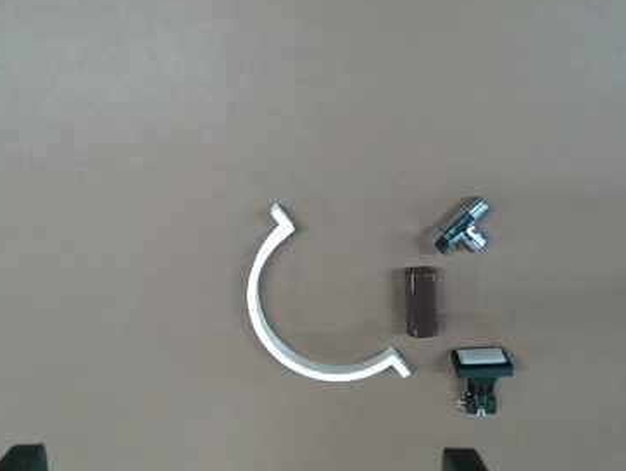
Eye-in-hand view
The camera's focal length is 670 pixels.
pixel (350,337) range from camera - 0.64m
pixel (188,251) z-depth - 0.63m
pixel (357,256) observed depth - 0.63m
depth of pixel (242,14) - 0.59m
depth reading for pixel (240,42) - 0.60m
